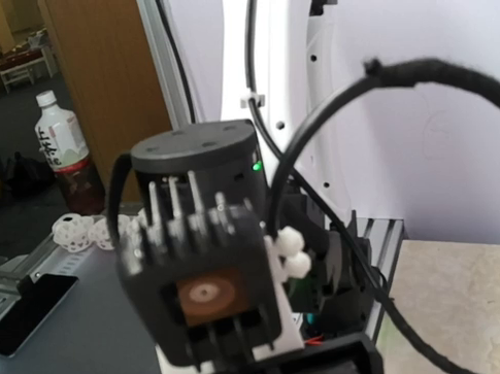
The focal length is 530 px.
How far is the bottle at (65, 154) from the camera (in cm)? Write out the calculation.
True size ≈ 7.3 cm
Opposite edges: (47, 162), (87, 146)
Size in pixels = √((87 - 47)² + (162 - 146)²) = 43 px
Distance = focal length · true size / size in pixels = 530 · 7.3 / 43 = 90.0 cm
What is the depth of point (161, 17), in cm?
64.5
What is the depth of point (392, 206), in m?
0.726
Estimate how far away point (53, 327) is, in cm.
68.0
